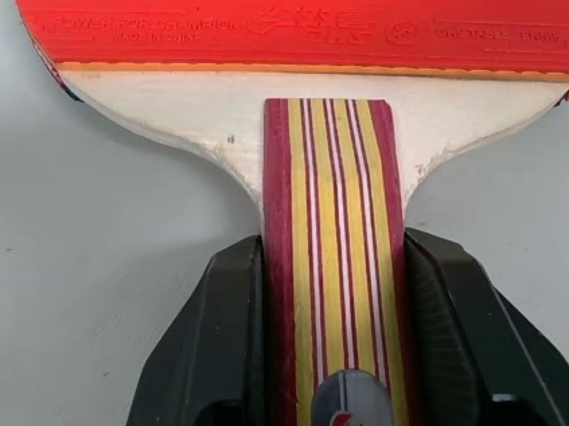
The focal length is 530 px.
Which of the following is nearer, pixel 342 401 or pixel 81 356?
pixel 342 401

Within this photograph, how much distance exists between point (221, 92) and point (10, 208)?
0.054 metres

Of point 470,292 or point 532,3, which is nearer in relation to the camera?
point 470,292

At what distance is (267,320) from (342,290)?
13 millimetres

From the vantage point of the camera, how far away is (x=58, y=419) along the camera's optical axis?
0.100 meters

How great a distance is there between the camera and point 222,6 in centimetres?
11.1

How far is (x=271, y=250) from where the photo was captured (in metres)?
0.088

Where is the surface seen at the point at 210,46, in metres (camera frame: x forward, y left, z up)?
(0.109, 0.015, 0.034)

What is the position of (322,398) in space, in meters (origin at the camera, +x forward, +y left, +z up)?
(0.076, -0.005, -0.026)

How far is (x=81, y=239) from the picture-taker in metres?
0.114

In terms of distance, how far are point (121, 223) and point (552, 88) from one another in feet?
0.321

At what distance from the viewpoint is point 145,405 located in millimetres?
61

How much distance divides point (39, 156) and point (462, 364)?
10.2 cm

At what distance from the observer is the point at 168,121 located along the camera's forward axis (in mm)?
104

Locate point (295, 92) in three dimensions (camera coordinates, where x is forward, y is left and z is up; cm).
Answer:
(10.8, -0.2, 2.4)

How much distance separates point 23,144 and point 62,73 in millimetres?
26

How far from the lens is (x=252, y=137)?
0.338 ft

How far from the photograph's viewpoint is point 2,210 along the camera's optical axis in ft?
0.379

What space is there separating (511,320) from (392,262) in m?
0.023

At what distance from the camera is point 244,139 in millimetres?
103

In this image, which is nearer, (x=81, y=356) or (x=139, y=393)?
(x=139, y=393)
